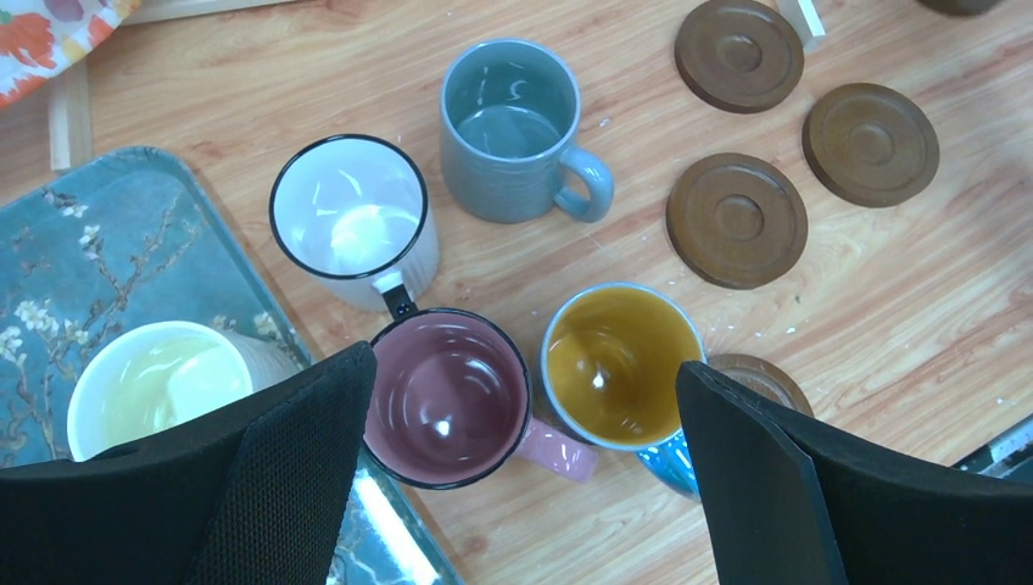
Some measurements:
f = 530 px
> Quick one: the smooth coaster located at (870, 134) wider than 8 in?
no
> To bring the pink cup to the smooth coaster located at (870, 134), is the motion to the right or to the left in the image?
right
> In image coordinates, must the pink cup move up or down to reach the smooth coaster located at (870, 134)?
up
